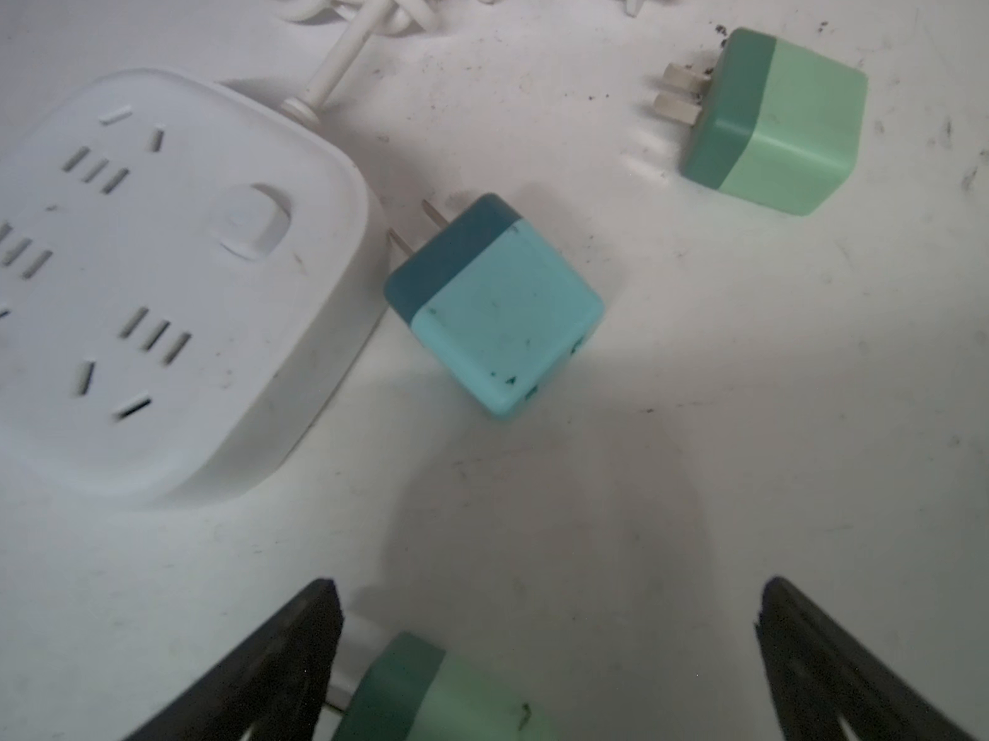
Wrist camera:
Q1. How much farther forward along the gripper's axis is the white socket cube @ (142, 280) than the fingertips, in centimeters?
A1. about 3.7cm

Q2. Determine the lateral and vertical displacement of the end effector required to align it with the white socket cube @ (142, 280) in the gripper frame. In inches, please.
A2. 3.7in left, 2.3in up

